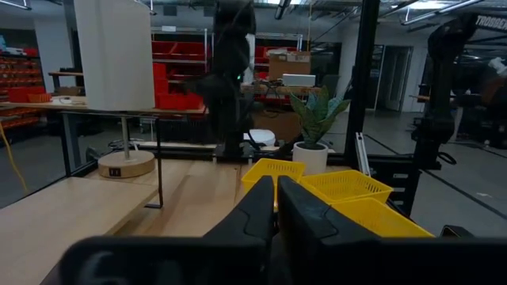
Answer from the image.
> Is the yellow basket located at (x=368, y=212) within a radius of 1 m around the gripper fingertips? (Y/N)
Y.
